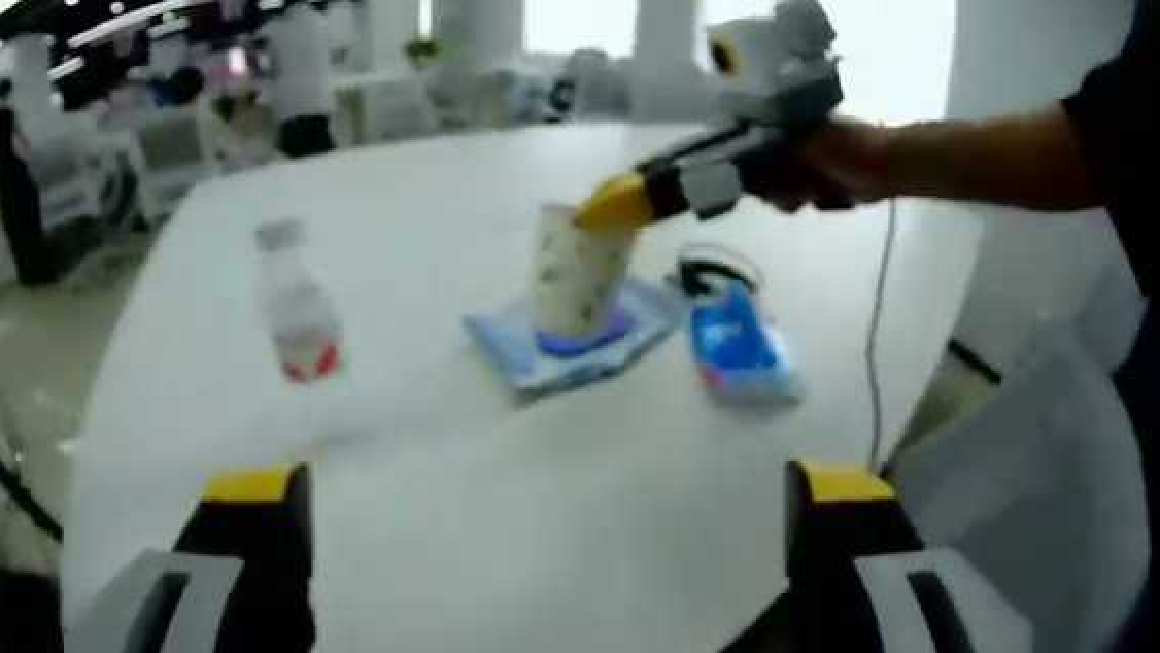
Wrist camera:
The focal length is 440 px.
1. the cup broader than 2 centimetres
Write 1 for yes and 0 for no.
1
